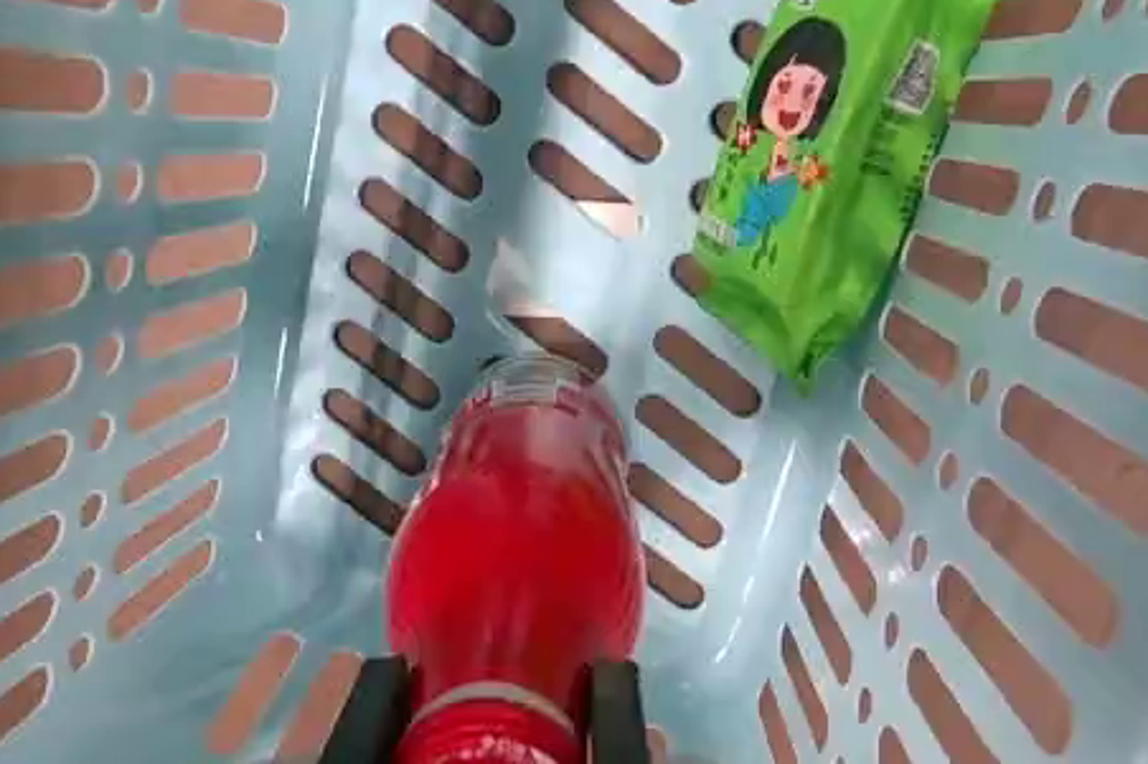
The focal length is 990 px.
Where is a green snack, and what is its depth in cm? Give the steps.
Location: (847, 105)
Endpoints: (751, 72), (941, 144)
Size in pixels = √((941 − 751)² + (144 − 72)²) = 203 px
True size ≈ 5.0 cm
Distance from the camera = focal length × true size / size in pixels = 990 × 5.0 / 203 = 24.4 cm
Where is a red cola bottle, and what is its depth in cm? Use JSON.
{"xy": [509, 572], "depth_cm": 15.9}
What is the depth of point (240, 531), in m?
0.30
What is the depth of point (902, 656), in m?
0.21
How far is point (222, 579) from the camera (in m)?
0.29
